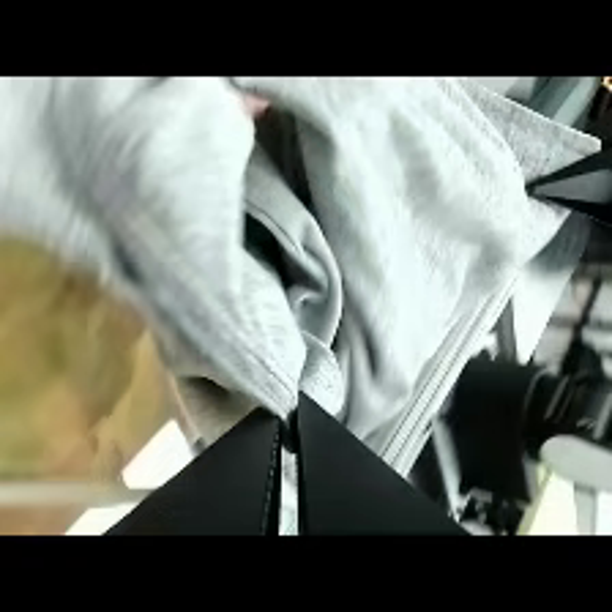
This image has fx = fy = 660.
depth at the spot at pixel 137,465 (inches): 14.4
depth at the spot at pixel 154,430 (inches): 14.6
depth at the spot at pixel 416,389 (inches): 24.8
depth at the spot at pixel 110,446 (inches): 13.7
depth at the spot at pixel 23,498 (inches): 12.4
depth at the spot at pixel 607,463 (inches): 21.9
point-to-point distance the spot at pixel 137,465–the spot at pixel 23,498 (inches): 2.6
